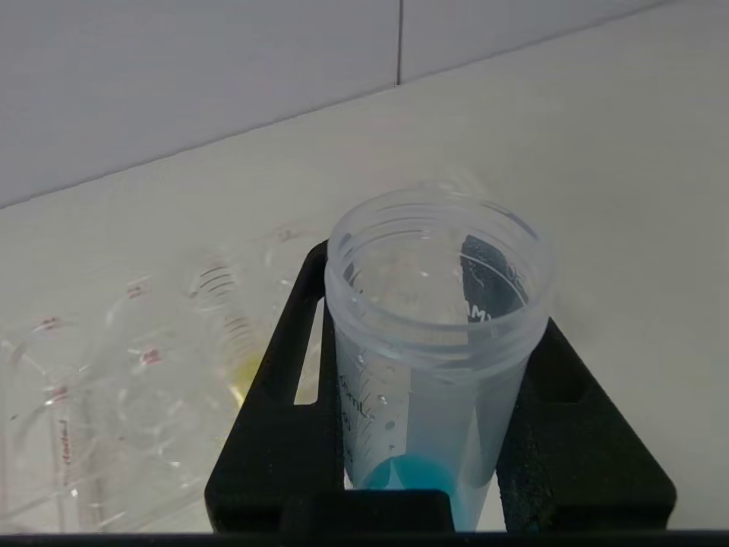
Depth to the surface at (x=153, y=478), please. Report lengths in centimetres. 24
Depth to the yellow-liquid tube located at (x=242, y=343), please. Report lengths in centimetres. 29
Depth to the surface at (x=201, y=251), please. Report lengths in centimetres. 33
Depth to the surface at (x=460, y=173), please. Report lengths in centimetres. 37
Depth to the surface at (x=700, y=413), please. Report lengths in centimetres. 26
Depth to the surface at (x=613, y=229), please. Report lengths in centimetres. 34
